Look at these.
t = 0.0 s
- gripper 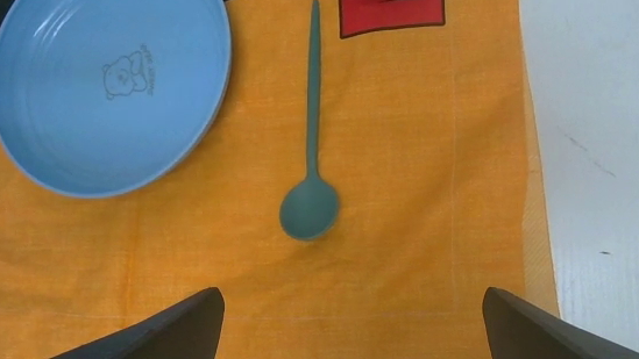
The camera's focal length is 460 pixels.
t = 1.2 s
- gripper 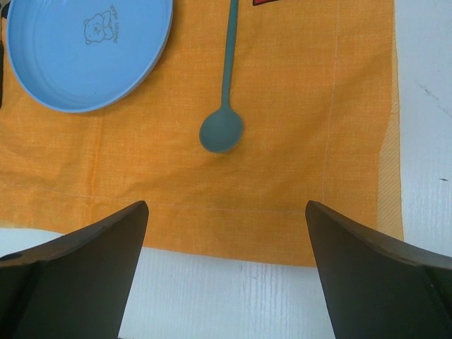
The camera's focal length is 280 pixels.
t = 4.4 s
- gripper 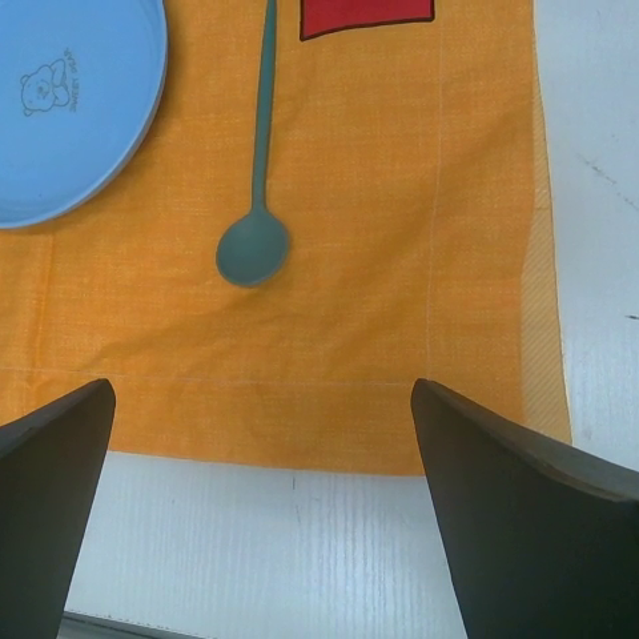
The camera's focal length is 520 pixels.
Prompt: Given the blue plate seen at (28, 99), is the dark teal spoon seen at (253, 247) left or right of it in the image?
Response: Right

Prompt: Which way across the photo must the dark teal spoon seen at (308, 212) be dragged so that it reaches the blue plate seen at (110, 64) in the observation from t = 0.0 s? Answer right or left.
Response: Left

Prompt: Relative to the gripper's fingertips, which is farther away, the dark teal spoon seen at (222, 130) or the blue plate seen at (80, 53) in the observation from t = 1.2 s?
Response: The blue plate

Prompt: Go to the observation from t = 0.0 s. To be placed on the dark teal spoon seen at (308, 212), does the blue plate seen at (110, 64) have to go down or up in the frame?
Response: Down

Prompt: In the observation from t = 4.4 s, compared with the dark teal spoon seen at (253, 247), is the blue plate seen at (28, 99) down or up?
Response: Up

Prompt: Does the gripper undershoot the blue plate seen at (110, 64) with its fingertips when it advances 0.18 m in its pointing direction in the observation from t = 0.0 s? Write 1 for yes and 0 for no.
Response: 1

